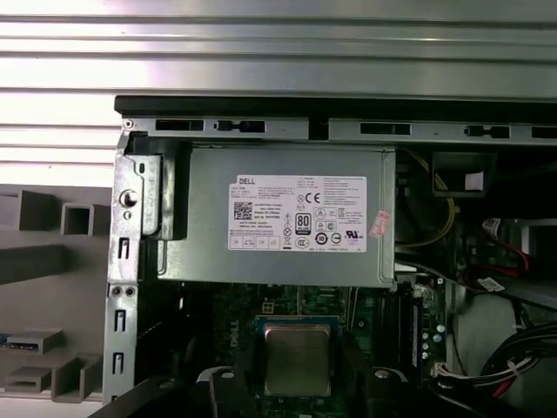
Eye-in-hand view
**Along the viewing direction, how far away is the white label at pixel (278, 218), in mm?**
The camera is 195 mm from the white label at pixel (278, 218).

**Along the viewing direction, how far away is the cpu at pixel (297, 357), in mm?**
The camera is 149 mm from the cpu at pixel (297, 357).

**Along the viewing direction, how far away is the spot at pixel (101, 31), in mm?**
The camera is 368 mm from the spot at pixel (101, 31).

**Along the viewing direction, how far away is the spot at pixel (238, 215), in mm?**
The camera is 196 mm from the spot at pixel (238, 215).

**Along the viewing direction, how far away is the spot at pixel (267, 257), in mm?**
The camera is 194 mm from the spot at pixel (267, 257).

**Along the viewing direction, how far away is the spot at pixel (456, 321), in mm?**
The camera is 336 mm from the spot at pixel (456, 321).

